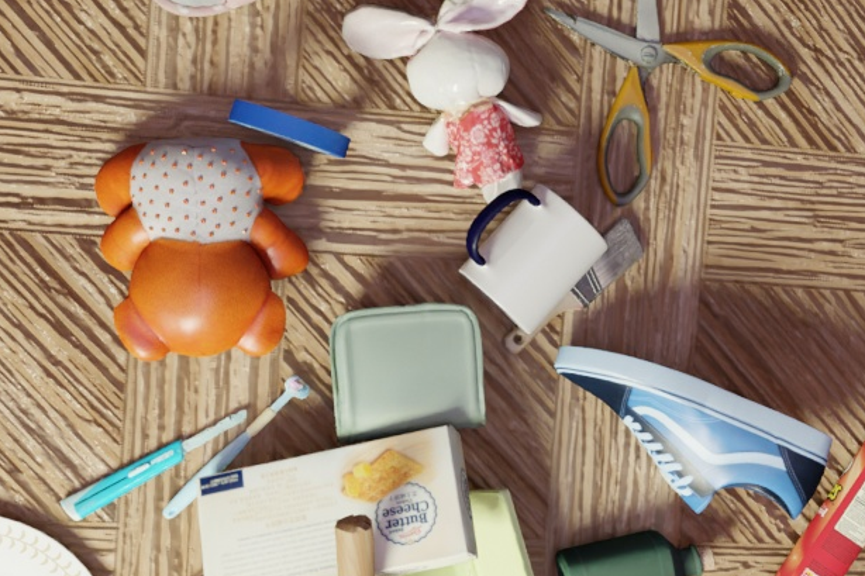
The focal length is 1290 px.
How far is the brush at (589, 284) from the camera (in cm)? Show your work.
Edge pixels: (635, 227), (510, 353)
Actual size across the line of sight ≈ 15.1 cm
Size in the image = √((635 - 510)² + (353 - 227)²) = 177 px
Distance from the camera = focal length × actual size / size in the image = 1290 × 15.1 / 177 = 110.1 cm
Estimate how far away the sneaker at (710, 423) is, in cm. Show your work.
Edge pixels: (555, 369), (820, 481)
Actual size across the line of sight ≈ 23.8 cm
Size in the image = √((820 - 555)² + (481 - 369)²) = 288 px
Distance from the camera = focal length × actual size / size in the image = 1290 × 23.8 / 288 = 106.6 cm
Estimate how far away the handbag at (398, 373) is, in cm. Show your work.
Edge pixels: (331, 371), (483, 371)
Actual size across the line of sight ≈ 12.4 cm
Size in the image = 483 - 331 = 152 px
Distance from the camera = focal length × actual size / size in the image = 1290 × 12.4 / 152 = 105.2 cm
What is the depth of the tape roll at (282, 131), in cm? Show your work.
Edge pixels: (230, 108), (348, 148)
Actual size across the line of sight ≈ 9.7 cm
Size in the image = √((348 - 230)² + (148 - 108)²) = 125 px
Distance from the camera = focal length × actual size / size in the image = 1290 × 9.7 / 125 = 100.1 cm
